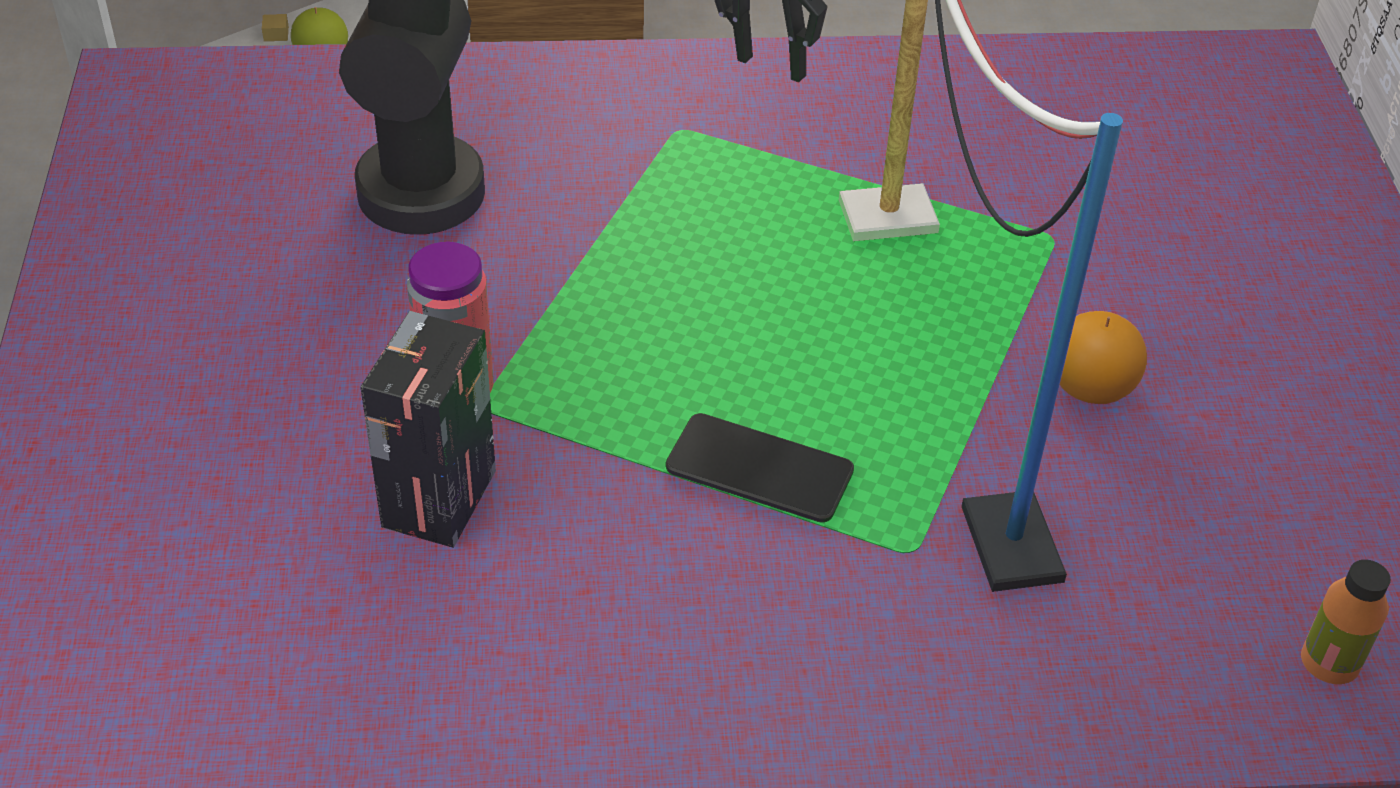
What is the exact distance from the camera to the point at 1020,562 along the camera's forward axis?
149.7cm

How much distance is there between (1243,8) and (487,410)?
2.273m

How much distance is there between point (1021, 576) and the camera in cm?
148.7

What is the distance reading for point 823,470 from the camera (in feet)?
5.150

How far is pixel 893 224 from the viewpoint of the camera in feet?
5.853

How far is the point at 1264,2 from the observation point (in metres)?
3.350

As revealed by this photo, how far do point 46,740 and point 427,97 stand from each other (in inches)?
25.39

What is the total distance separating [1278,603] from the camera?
4.910 ft

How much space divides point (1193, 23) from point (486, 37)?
1.282m

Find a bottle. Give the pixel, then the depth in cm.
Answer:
[1347,623], 139.2 cm

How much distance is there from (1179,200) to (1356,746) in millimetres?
640

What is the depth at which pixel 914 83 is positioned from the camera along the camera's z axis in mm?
1689

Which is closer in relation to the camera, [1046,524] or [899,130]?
[1046,524]

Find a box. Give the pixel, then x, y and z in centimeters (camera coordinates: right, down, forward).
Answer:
[430, 427], at (-20.6, 2.6, 141.1)

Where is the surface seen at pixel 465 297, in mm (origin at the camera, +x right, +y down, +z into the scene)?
(-193, -80, 1527)

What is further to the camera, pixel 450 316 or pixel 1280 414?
pixel 1280 414

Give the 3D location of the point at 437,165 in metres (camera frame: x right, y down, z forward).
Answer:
(-0.249, -0.217, 1.757)

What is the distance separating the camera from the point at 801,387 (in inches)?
64.91

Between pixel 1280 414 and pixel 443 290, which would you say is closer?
pixel 443 290
